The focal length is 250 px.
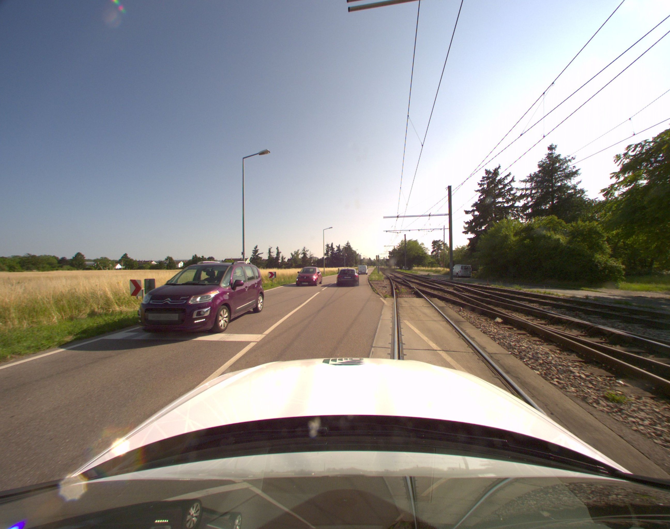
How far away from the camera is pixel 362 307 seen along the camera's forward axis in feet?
30.0

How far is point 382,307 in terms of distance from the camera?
9217 mm

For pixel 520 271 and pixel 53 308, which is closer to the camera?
pixel 53 308

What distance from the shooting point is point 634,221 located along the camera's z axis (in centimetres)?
1327

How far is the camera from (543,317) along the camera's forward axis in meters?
7.99

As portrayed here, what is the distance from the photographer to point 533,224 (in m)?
25.1

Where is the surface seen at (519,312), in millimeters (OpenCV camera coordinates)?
(6421, 1757, 8927)

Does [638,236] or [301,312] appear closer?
[301,312]

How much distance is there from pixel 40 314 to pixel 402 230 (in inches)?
1105

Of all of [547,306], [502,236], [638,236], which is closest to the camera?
[547,306]

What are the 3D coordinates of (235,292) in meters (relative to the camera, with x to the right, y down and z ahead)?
(-2.71, 0.77, 6.53)

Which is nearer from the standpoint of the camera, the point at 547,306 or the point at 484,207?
the point at 547,306

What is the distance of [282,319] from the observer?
7039 millimetres

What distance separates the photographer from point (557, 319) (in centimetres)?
735

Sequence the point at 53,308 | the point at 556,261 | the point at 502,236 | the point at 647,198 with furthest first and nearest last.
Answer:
1. the point at 502,236
2. the point at 556,261
3. the point at 647,198
4. the point at 53,308

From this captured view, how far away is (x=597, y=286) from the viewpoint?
18652mm

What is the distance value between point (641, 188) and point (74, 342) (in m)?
23.1

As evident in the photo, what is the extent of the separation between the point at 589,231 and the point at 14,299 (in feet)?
111

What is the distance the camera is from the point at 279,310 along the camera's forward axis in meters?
8.45

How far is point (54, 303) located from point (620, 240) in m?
26.4

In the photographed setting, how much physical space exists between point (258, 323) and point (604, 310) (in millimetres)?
12239

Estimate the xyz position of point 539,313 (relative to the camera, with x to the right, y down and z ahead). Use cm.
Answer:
(658, 163, 824)

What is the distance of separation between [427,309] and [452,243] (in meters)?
22.5
